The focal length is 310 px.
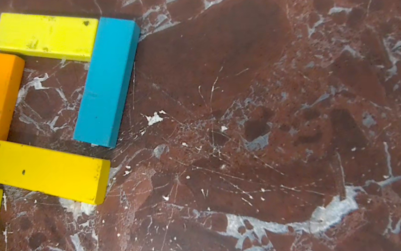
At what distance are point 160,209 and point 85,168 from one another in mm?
60

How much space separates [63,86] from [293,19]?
0.184 m

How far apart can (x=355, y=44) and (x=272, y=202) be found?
4.55 inches

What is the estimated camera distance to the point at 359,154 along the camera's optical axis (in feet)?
0.701

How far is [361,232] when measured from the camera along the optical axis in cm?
20.7

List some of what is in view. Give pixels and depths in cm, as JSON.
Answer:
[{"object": "teal bar", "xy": [106, 83], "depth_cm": 22.6}, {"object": "yellow bar", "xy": [46, 37], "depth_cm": 23.8}]

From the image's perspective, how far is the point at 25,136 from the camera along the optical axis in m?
0.244

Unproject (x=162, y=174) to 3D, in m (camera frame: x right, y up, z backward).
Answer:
(-0.029, -0.033, -0.227)

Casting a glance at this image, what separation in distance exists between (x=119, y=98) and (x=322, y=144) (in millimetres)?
144

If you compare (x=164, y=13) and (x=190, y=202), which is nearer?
(x=190, y=202)

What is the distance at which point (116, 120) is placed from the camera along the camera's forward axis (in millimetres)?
226

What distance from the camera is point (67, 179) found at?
21.9 centimetres

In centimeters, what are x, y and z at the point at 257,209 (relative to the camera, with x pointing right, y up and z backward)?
(3.7, -5.2, -21.6)

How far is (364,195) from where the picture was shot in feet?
0.689

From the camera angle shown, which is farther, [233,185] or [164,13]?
[164,13]

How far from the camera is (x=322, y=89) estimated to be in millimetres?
222

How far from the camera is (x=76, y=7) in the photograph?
0.836ft
